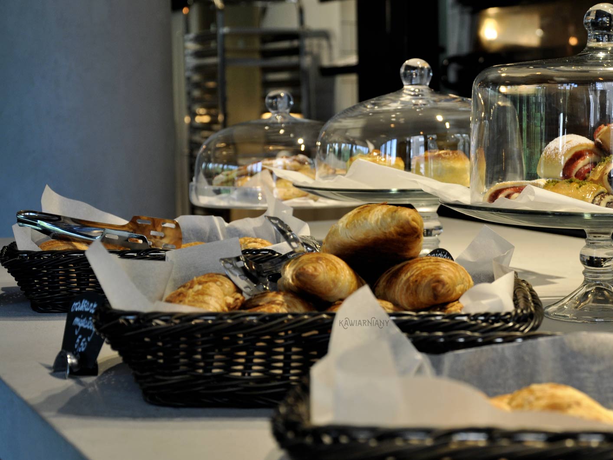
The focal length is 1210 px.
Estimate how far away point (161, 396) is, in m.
1.126
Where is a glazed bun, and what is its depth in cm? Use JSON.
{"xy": [569, 158], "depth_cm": 148.0}
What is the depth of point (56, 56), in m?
2.563
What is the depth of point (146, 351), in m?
1.105
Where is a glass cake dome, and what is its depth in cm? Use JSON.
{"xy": [402, 132], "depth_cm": 187.6}
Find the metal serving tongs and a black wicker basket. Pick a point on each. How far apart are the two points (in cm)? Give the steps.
Metal serving tongs: at (106, 230), depth ≈ 148.8 cm
Black wicker basket: at (259, 349), depth ≈ 109.6 cm
Offset in the image plane ≈ 26.4 cm
Depth offset = 148.8 − 109.6 = 39.2 cm
Distance = √(offset in the image plane² + depth offset²) = √(26.4² + 39.2²) = 47.3 cm
